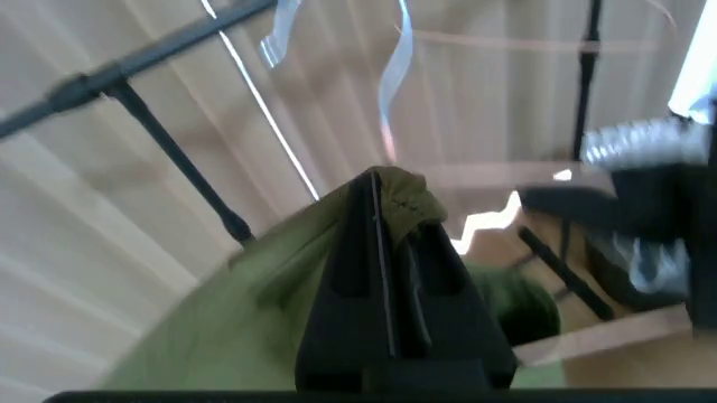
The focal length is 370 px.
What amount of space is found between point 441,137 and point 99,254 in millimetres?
848

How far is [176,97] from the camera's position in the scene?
659 mm

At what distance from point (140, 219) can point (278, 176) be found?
30.3 cm

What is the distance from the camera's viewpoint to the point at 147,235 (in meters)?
0.795

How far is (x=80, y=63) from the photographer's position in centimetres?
57.0

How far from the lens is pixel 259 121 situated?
730 millimetres

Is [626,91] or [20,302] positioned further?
[626,91]

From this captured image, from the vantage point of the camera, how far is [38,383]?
93.5 centimetres

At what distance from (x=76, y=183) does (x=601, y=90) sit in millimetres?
1303

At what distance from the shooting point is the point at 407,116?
874 millimetres

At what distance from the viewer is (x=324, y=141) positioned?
825mm

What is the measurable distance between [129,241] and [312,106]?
19.42 inches

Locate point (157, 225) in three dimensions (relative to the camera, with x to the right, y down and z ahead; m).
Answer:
(-0.429, 0.056, 0.791)

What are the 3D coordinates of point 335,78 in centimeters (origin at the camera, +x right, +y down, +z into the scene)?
(-3.8, -24.9, 74.8)

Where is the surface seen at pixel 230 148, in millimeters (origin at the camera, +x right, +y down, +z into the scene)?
(-255, -107, 752)

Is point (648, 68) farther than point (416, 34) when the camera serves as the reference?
Yes

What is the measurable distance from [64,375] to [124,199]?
23.55 inches

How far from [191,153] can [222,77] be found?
0.572 feet

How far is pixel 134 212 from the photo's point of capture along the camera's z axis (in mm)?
753

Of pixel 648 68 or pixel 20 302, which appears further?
pixel 648 68

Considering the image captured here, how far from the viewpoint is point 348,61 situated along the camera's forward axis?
2.424 ft
